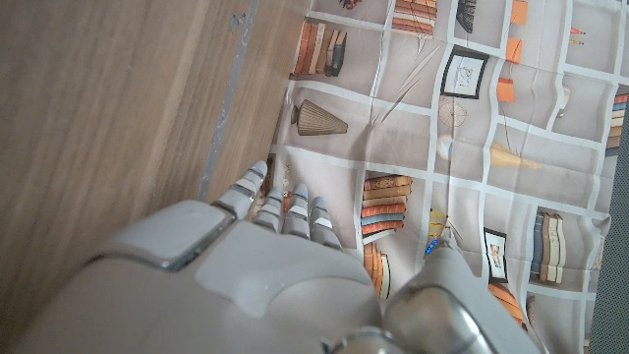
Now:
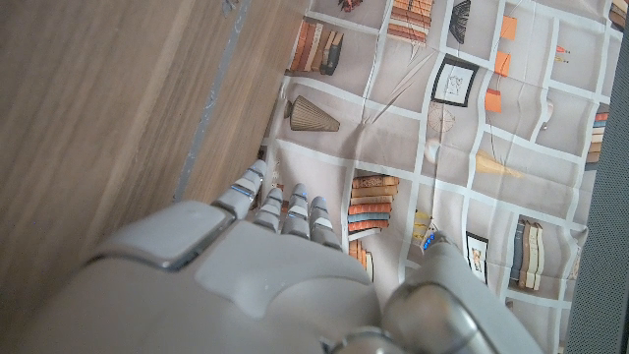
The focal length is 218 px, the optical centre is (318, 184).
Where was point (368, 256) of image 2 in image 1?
[383, 258]
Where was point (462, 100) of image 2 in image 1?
[473, 92]
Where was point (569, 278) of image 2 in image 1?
[593, 269]
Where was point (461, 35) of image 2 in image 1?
[469, 24]
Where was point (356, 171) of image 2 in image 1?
[367, 173]
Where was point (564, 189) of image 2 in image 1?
[584, 177]
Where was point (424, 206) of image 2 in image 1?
[439, 205]
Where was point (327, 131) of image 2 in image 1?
[335, 133]
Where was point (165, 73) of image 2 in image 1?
[178, 101]
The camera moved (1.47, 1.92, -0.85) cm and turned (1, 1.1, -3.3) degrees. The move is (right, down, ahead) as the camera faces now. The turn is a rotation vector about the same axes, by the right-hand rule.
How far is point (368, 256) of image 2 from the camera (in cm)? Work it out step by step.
Same point in image 1: (383, 258)
Lens distortion: small
Without the rotation = (383, 258) rotated by (-1, -1.1, 3.3) degrees = (374, 265)
Shift in y = 265 - 256 = 9 px, too small to triangulate
Depth ≈ 51.7 cm
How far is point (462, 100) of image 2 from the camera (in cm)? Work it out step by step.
Same point in image 1: (473, 92)
Lens distortion: small, but non-square pixels can throw off triangulation
Depth ≈ 56.0 cm
